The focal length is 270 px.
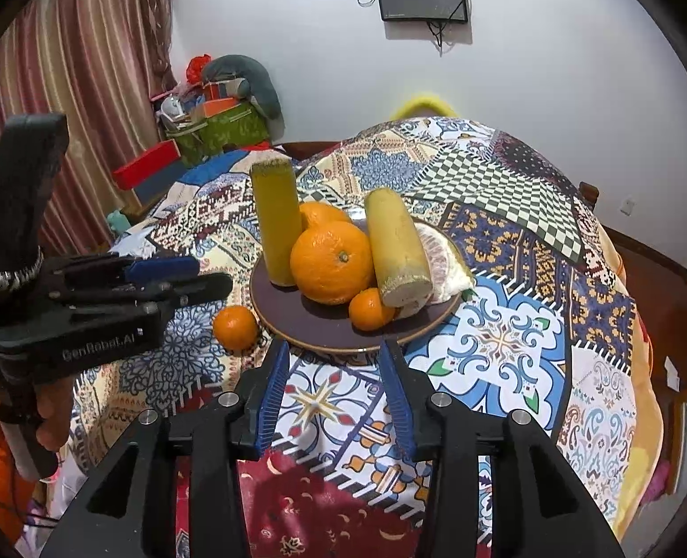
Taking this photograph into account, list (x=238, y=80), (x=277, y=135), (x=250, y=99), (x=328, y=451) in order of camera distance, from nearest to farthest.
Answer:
(x=328, y=451), (x=238, y=80), (x=250, y=99), (x=277, y=135)

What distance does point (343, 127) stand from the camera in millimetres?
1411

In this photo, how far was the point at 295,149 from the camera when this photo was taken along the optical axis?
0.940 metres

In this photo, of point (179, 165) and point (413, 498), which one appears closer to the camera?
point (413, 498)

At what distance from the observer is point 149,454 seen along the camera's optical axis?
0.046 m

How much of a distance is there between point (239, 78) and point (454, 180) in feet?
4.950

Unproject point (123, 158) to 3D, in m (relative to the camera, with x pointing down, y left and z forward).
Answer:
(-0.779, 1.390, 1.203)

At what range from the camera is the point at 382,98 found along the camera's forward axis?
1192mm

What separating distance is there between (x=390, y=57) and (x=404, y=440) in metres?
1.482

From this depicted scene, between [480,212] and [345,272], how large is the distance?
0.687 ft

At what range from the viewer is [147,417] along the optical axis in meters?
0.059

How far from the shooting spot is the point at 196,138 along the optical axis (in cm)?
128.2

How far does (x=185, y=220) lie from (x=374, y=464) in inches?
16.16

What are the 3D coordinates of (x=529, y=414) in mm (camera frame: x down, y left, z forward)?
(42, -59, 64)

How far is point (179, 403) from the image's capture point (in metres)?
0.166

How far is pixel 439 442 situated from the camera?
0.205ft

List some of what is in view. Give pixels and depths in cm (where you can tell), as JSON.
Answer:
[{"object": "curtain", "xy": [82, 97]}, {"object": "patterned cloth tablecloth", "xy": [509, 342], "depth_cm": 17.8}, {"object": "small tangerine", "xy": [235, 327], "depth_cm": 19.6}]

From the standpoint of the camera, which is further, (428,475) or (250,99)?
(250,99)
